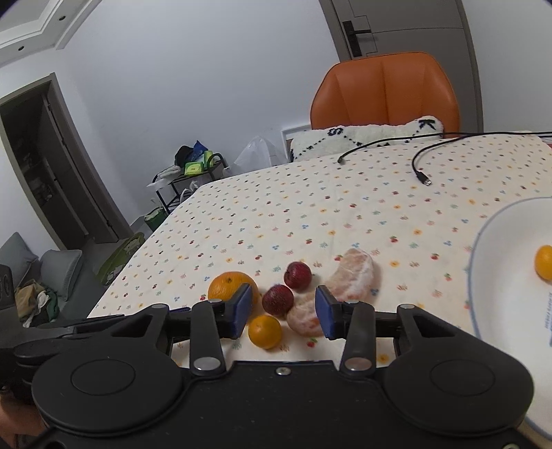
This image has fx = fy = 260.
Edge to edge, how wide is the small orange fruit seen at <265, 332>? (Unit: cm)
2.5 centimetres

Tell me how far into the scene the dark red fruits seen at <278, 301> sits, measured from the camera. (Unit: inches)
7.6 inches

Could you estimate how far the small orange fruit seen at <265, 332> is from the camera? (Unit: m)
0.173 metres

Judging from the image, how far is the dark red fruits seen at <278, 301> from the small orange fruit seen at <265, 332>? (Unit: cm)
2.8 centimetres

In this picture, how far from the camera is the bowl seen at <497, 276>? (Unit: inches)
5.3 inches

